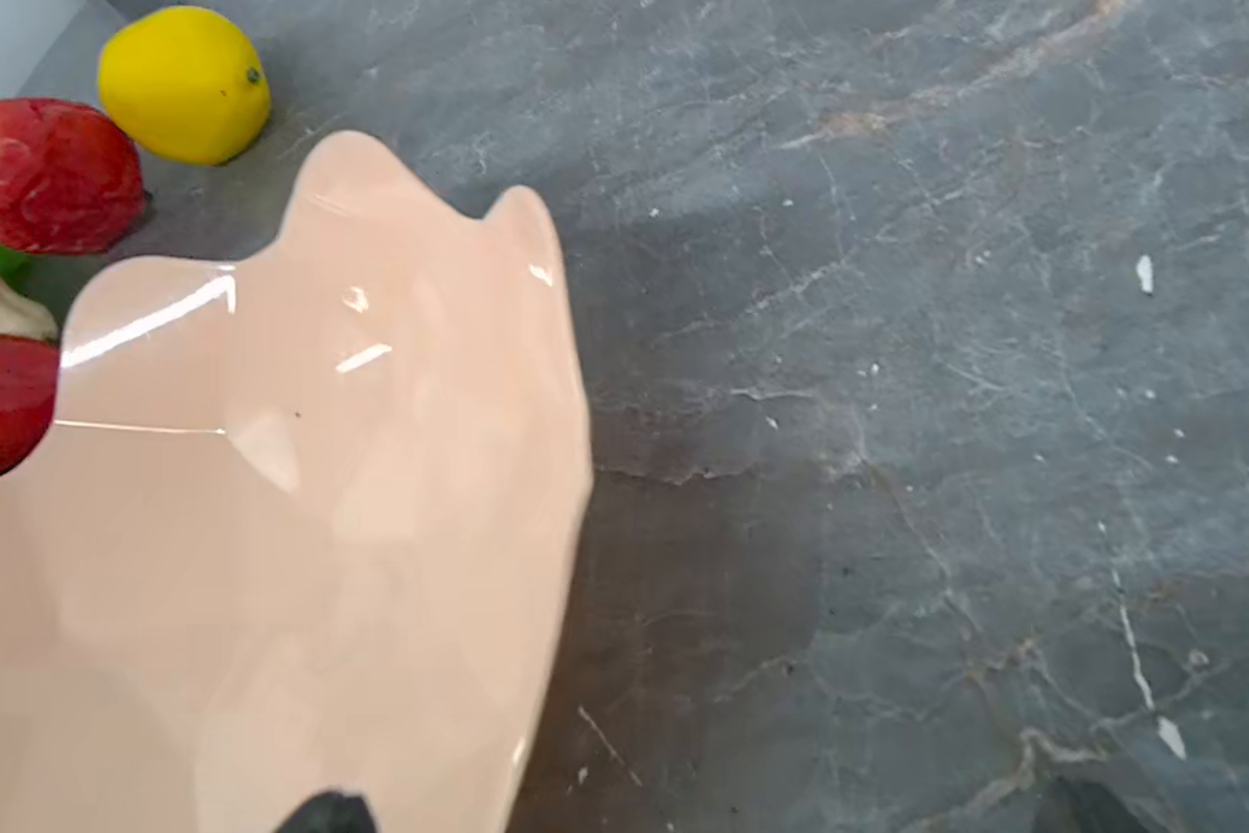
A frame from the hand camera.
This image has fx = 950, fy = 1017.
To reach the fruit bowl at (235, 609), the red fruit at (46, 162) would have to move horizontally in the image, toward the right.
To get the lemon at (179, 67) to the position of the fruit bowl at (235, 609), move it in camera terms 0.105 m to the right, 0.181 m down and 0.162 m back.
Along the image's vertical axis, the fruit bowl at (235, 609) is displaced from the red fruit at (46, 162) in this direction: down.
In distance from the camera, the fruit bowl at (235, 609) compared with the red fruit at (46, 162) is closer.
